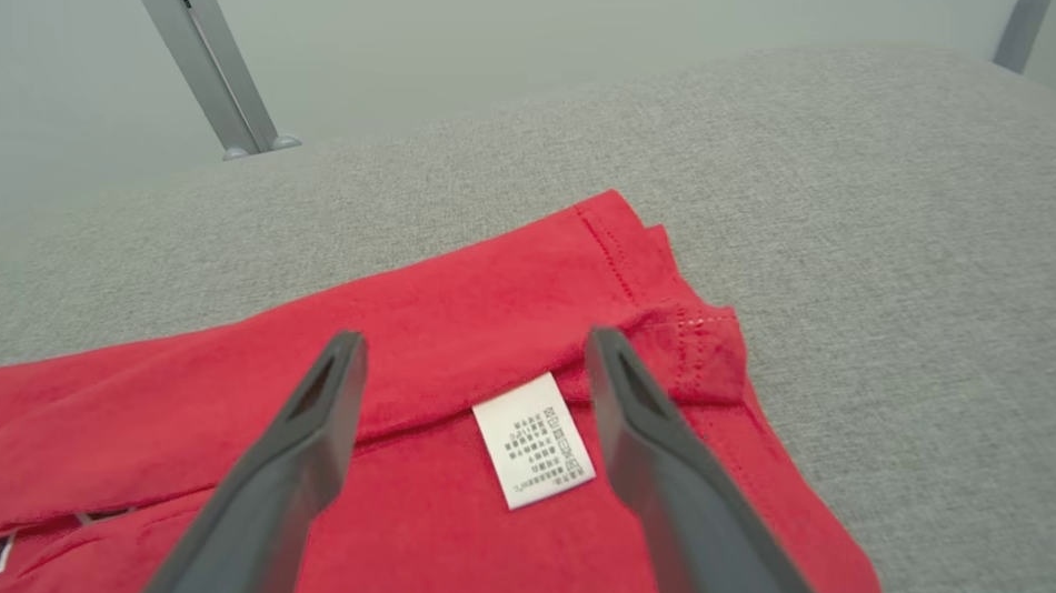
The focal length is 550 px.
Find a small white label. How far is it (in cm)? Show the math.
Location: (536, 442)
Edge pixels: (511, 390), (554, 495)
Span in the image = sqrt((554 - 511)**2 + (495 - 390)**2) = 113 px
Physical span ~ 3.2 cm
Depth = focal length * physical span / span in the image = 550 * 3.2 / 113 = 15.6 cm
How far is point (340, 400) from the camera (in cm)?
9.0
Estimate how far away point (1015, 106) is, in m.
0.26
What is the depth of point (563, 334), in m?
0.18
